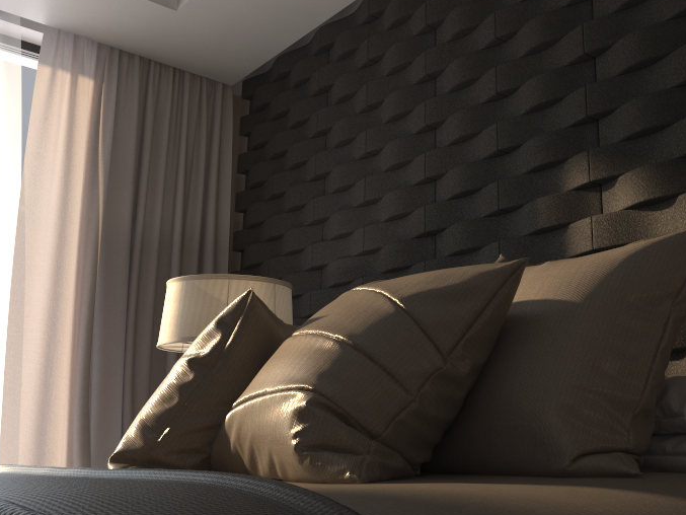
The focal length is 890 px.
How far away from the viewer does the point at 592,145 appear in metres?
2.53

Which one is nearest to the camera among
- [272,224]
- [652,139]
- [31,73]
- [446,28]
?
[652,139]

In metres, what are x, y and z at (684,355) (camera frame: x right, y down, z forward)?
(0.85, 0.25, 2.15)

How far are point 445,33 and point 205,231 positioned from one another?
1.84m

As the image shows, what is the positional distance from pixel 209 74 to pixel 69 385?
5.40 ft

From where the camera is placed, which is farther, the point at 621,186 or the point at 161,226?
the point at 161,226

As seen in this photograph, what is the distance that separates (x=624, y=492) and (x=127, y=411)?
10.4 ft

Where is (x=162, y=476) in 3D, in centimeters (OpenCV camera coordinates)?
(-23, 29, 126)

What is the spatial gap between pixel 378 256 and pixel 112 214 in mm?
1448

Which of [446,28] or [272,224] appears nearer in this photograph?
[446,28]

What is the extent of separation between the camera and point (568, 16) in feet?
8.72

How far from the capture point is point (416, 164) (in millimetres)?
3250

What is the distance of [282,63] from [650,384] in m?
3.12

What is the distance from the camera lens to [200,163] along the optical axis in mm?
4603

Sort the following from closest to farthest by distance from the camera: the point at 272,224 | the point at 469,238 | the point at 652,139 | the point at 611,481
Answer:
1. the point at 611,481
2. the point at 652,139
3. the point at 469,238
4. the point at 272,224

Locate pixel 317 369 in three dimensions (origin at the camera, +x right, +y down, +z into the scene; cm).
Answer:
(-4, 19, 160)

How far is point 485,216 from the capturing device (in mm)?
2896

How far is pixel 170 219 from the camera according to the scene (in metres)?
4.51

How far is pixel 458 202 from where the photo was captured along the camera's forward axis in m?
3.04

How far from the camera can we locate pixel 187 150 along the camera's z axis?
458cm

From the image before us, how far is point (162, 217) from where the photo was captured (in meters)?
4.50

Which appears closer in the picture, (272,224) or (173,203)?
(272,224)

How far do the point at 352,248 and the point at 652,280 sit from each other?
208cm
